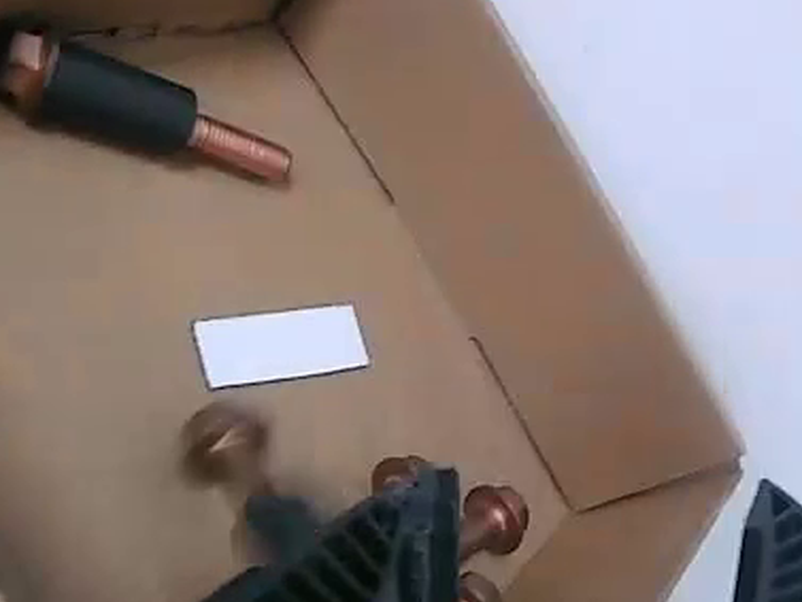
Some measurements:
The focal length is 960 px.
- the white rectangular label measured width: 19 mm.
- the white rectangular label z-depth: 250 mm.
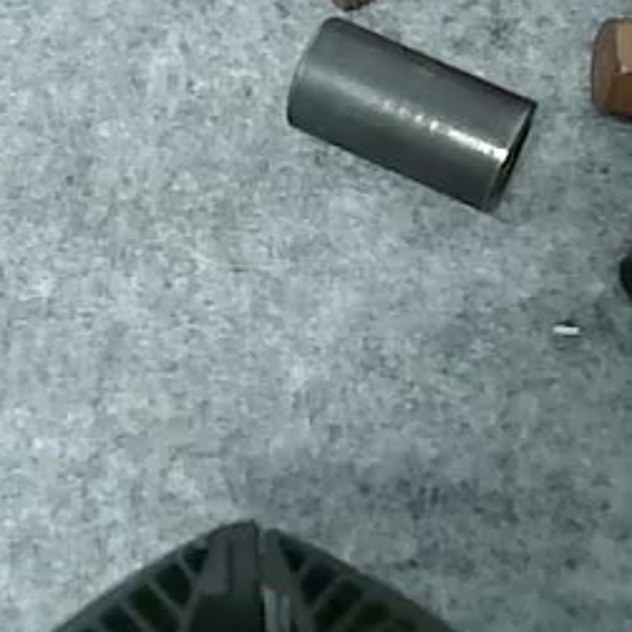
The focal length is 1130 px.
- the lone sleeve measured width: 17 mm.
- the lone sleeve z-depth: 164 mm.
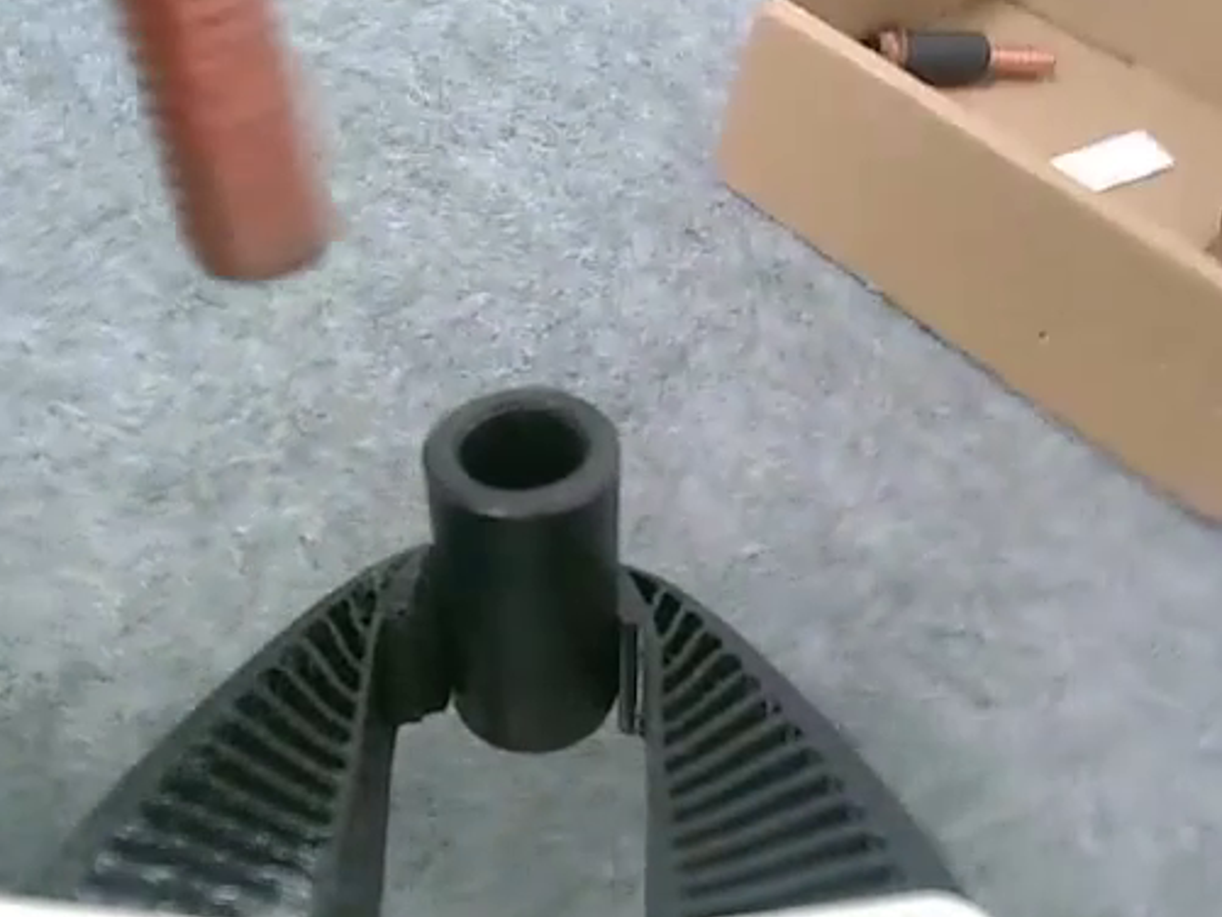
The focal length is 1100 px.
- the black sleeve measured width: 19 mm.
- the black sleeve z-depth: 109 mm.
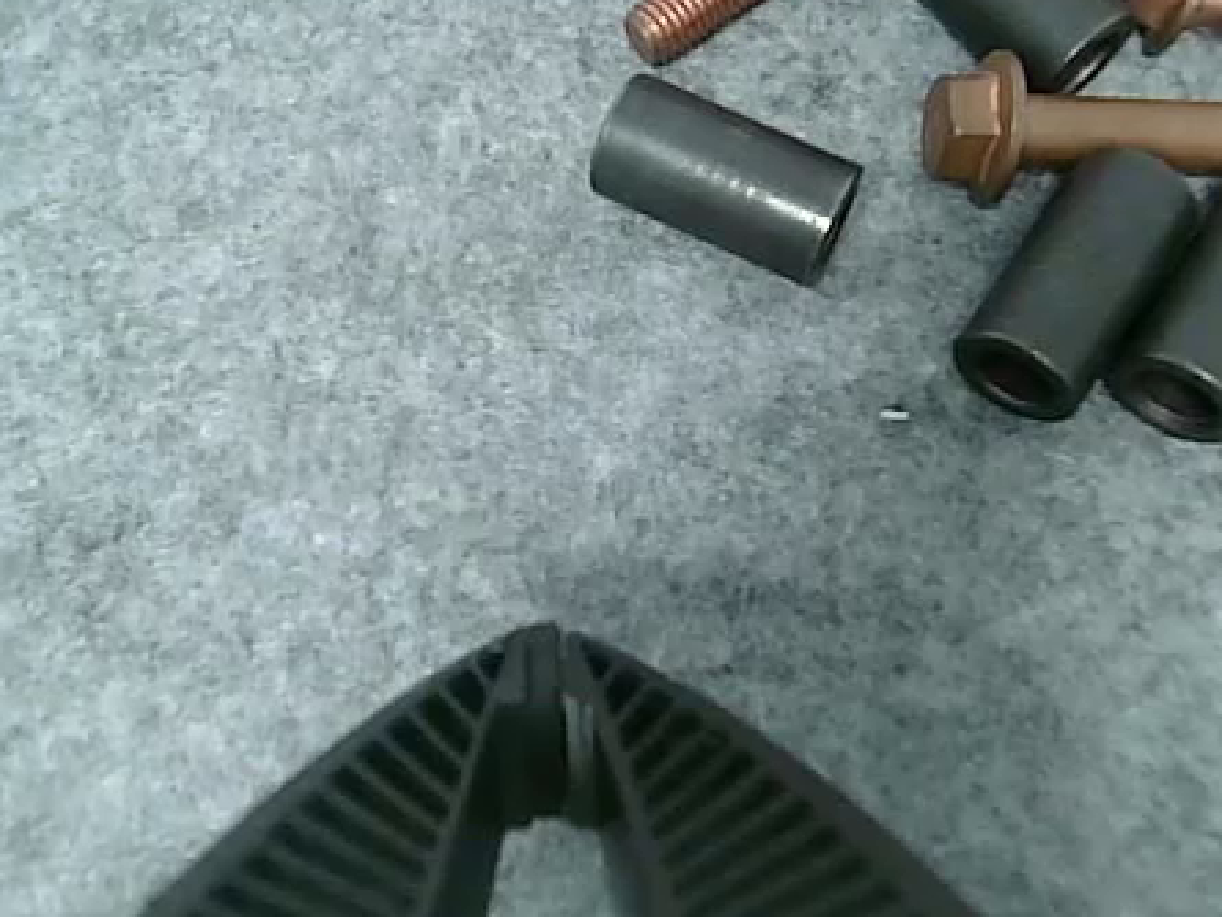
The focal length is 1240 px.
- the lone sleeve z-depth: 164 mm.
